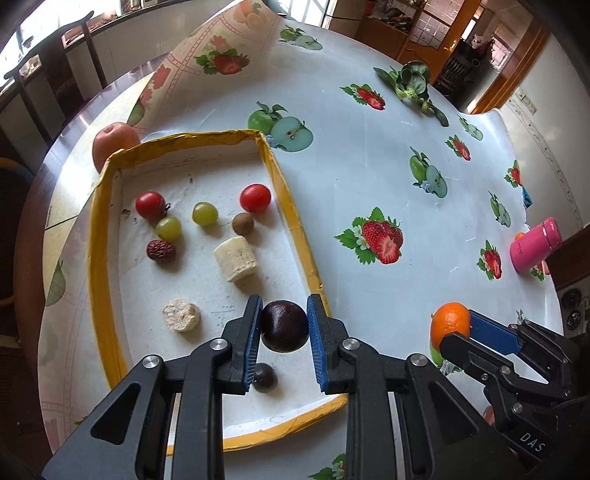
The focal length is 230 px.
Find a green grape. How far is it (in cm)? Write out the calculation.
Position in the image: (205, 214)
Opposite edges: (205, 202), (205, 226)
Span in pixels = 226 - 202 = 24 px
Real span ≈ 2.3 cm
Depth = focal length × real span / span in pixels = 230 × 2.3 / 24 = 22.0 cm
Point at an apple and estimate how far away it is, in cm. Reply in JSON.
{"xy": [120, 135], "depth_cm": 19.0}
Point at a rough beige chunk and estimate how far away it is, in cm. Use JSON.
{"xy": [181, 315], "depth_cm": 17.3}
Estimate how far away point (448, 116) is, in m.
0.396
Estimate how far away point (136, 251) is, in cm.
20.0
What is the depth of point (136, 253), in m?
0.199
